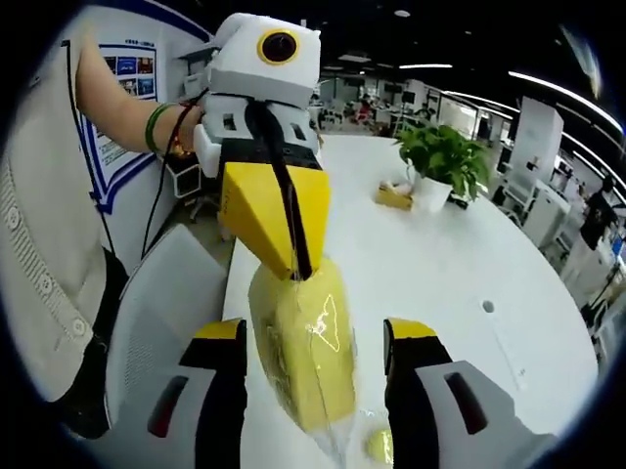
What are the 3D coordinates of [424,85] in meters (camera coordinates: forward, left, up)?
(4.185, -3.119, 4.159)

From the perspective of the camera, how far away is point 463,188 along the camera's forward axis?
21.37 inches

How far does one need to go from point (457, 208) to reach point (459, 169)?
253 mm

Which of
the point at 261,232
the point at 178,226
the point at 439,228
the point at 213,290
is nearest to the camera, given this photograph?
the point at 261,232

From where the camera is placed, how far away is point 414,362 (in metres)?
0.06

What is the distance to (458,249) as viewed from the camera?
1.702 ft

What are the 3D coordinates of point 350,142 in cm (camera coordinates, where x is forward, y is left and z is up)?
(148.3, -27.8, 68.9)

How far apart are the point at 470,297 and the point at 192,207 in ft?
8.17

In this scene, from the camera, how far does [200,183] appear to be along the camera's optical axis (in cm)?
167.4

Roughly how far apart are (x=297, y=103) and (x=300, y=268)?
130 mm

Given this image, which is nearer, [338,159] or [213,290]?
[213,290]

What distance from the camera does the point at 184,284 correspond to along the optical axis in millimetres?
319

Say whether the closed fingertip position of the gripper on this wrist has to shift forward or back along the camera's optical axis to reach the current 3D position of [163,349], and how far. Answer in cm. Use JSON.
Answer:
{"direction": "forward", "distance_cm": 9.3}

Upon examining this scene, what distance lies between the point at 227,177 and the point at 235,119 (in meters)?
0.05

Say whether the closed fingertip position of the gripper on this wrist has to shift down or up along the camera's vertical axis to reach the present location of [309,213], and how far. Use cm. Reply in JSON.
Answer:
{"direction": "up", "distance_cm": 6.2}

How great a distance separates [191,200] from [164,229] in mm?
440

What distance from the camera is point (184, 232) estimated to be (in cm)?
35.4

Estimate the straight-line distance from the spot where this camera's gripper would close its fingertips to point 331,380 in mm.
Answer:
63

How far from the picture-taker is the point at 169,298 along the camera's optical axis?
0.28 m

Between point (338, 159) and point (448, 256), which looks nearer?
point (448, 256)

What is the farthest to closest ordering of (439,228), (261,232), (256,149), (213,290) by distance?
(439,228), (213,290), (256,149), (261,232)

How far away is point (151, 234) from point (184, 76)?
1.96 m

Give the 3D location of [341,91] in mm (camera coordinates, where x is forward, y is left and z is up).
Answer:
(4995, -790, 4077)

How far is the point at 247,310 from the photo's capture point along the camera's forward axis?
0.37m

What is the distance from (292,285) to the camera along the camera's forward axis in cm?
7.4

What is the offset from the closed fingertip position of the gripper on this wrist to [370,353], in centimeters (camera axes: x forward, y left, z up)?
(17.9, -8.6, -16.0)

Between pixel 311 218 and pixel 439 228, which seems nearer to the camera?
pixel 311 218
